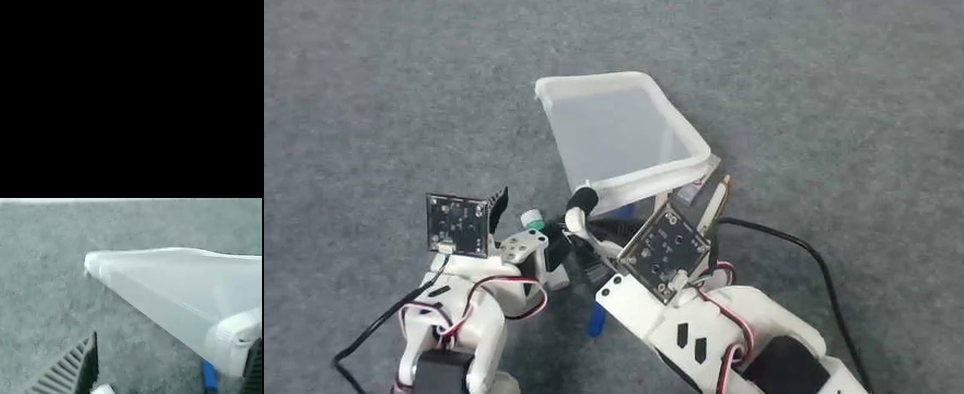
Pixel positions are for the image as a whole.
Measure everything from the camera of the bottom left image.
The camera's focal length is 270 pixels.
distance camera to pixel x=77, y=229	41.8 cm
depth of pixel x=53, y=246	38.3 cm
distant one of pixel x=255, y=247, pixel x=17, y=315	pixel x=255, y=247
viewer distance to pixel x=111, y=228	42.4 cm
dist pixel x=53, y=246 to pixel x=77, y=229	5.5 cm
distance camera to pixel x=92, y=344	12.0 cm
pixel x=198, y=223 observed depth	44.1 cm
